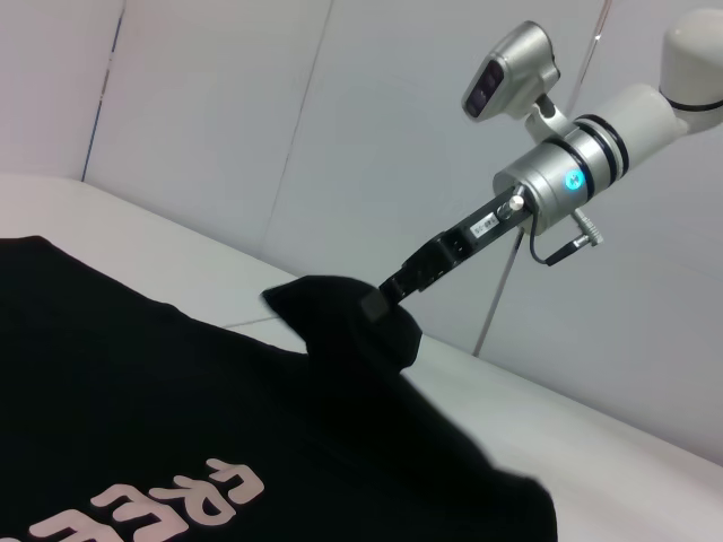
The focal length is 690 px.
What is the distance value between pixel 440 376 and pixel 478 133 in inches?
13.22

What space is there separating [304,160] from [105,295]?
0.431 m

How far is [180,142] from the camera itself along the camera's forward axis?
1122 millimetres

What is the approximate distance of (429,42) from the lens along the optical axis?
94.0 cm

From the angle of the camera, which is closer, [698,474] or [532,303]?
[698,474]

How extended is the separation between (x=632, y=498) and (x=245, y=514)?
392 mm

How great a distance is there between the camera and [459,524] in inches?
19.13

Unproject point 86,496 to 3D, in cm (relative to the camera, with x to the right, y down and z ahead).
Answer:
(-14.9, 12.3, 38.9)

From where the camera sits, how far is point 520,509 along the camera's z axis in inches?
20.90

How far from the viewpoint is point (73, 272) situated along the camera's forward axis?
0.726 meters

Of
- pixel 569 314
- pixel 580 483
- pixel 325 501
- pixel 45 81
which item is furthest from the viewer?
pixel 45 81

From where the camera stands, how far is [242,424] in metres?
0.525

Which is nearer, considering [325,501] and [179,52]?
[325,501]

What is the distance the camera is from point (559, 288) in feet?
2.942

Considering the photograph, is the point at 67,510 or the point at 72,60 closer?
the point at 67,510

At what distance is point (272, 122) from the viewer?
1.053 meters

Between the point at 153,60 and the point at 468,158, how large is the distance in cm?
54.9

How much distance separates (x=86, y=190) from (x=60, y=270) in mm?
488

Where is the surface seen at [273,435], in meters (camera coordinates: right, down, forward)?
(-0.060, 0.121, 0.524)

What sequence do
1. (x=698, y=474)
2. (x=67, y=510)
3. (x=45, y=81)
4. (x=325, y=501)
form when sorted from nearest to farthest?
1. (x=67, y=510)
2. (x=325, y=501)
3. (x=698, y=474)
4. (x=45, y=81)

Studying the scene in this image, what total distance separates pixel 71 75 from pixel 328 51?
1.385 feet

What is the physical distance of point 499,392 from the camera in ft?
2.707

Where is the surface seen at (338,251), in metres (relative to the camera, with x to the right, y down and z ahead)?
(-0.023, -0.037, 1.029)
